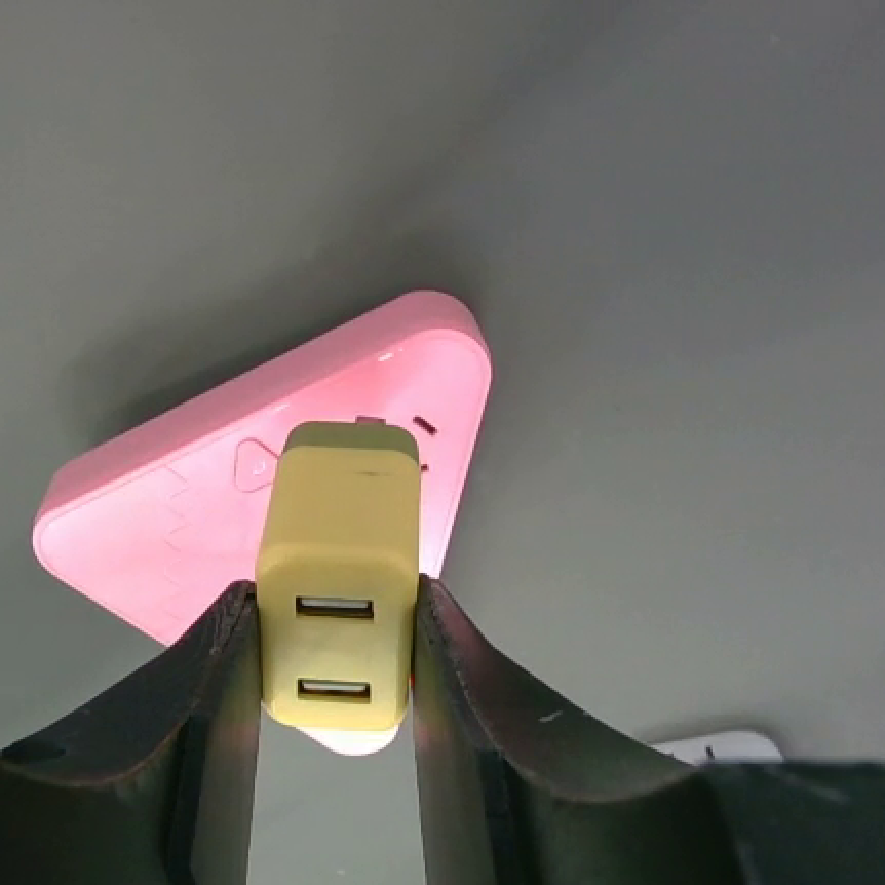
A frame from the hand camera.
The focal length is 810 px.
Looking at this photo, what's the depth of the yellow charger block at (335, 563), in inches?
Looks like 4.9 in.
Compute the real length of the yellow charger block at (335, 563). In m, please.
Probably 0.054 m.
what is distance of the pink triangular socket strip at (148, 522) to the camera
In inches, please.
I'd say 8.6 in.
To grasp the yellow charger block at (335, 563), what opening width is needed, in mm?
About 25 mm.
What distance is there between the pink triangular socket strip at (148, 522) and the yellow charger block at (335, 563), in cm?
10.8 cm
